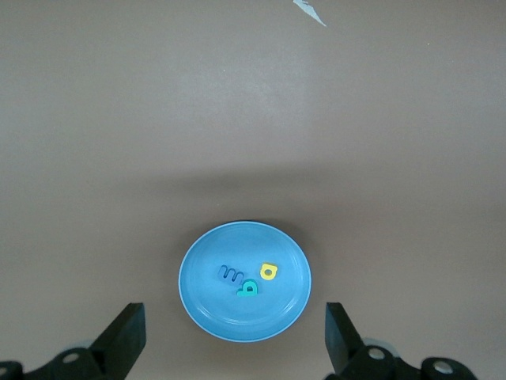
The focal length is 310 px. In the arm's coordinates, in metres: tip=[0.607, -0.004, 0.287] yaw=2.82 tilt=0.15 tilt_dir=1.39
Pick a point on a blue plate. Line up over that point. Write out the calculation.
Blue plate: at (245, 273)
Going straight down, the gripper lands at: (243, 188)
Offset right in the picture: about -0.001 m
Offset up in the picture: about -0.132 m
Picture right, in the arm's axes = (cos(yaw), sin(yaw)) = (cos(2.82), sin(2.82)) = (-0.949, 0.316)
Picture up, in the arm's axes = (-sin(yaw), cos(yaw)) = (-0.316, -0.949)
Move = offset right * picture right + offset up * picture up = -0.001 * (-0.949, 0.316) + (-0.132) * (-0.316, -0.949) = (0.043, 0.125) m
Goal = tip + move = (0.607, -0.004) + (0.043, 0.125) = (0.650, 0.121) m
Length of the move = sqrt(0.043^2 + 0.125^2) = 0.132 m
Lined up already (within 0.02 m)? 0.132 >= 0.02, so no
